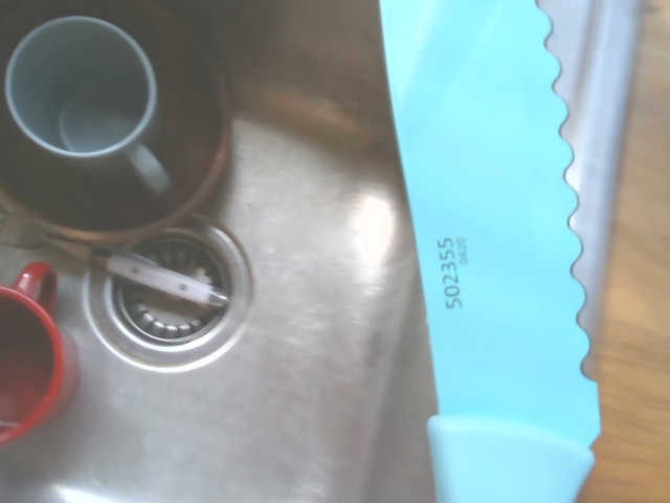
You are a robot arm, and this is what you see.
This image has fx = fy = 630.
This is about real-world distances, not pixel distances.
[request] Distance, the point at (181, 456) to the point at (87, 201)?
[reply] ~0.192 m
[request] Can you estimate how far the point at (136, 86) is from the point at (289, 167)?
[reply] About 0.126 m, straight-line.
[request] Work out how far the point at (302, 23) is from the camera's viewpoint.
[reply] Close to 0.501 m.
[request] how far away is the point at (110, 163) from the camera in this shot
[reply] It's about 0.412 m away.
